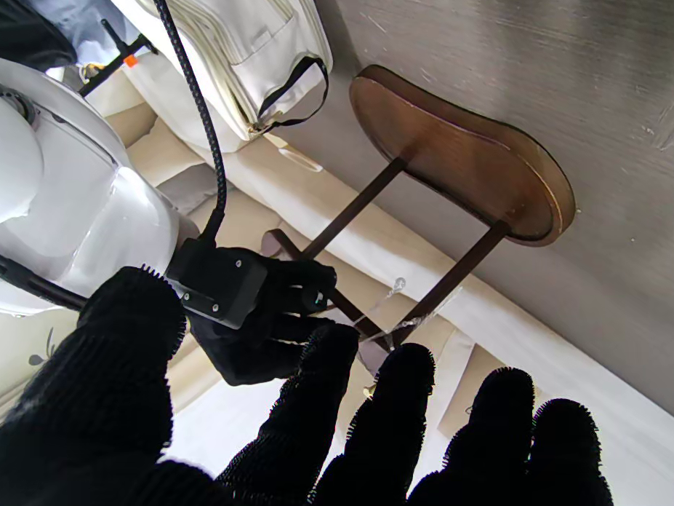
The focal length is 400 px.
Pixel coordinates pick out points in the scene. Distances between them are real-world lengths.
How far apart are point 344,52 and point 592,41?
0.232m

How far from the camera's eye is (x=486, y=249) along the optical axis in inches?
14.18

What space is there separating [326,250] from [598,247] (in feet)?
1.335

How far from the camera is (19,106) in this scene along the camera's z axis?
159mm

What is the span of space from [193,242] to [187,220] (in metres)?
0.031

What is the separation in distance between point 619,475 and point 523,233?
0.937 ft

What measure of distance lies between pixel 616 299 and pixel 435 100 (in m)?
0.217

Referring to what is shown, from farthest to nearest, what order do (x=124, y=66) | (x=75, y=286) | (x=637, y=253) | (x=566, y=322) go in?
1. (x=124, y=66)
2. (x=566, y=322)
3. (x=637, y=253)
4. (x=75, y=286)

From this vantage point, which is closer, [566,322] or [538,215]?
[538,215]

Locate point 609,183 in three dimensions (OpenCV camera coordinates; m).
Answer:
(0.161, -0.041, 0.236)

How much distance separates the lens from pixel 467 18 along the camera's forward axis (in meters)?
0.228

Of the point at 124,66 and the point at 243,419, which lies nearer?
the point at 243,419

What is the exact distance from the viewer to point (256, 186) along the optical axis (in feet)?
2.255

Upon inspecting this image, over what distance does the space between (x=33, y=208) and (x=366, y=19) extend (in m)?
0.256

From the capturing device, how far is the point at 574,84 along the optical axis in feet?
0.672

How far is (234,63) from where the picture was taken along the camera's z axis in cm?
32.0

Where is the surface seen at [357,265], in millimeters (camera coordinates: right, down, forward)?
(31, 20, 610)

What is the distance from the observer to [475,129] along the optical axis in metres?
0.281

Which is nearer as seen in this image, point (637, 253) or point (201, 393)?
point (637, 253)

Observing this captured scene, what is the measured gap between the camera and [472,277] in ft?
1.794

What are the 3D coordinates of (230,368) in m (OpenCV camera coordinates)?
(-0.082, 0.088, 0.300)

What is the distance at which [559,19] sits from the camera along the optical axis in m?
0.186

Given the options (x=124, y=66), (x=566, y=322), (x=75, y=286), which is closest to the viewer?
(x=75, y=286)
